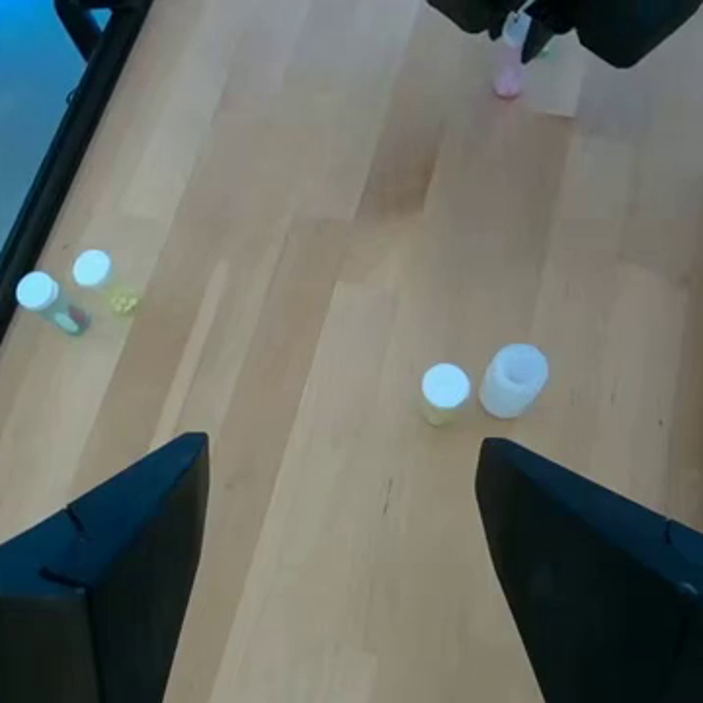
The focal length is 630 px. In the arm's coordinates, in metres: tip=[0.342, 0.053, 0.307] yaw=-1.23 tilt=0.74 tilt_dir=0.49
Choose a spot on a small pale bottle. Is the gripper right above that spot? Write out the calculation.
Small pale bottle: at (38, 291)
Going straight down, the gripper lands at: (374, 570)
Error right in the image ≈ -0.220 m
Error up in the image ≈ 0.180 m
Image right, in the arm's axes = (cos(yaw), sin(yaw)) = (cos(-1.23), sin(-1.23)) = (0.334, -0.942)
Image up, in the arm's axes = (-sin(yaw), cos(yaw)) = (0.942, 0.334)
Move = error right × image right + error up × image up = -0.220 × (0.334, -0.942) + 0.180 × (0.942, 0.334) = (0.096, 0.267) m
Goal = tip + move = (0.342, 0.053) + (0.096, 0.267) = (0.438, 0.320) m
Length of the move = √(0.096² + 0.267²) = 0.284 m
Lined up (within 0.02 m)? 0.284 ≥ 0.02, so no
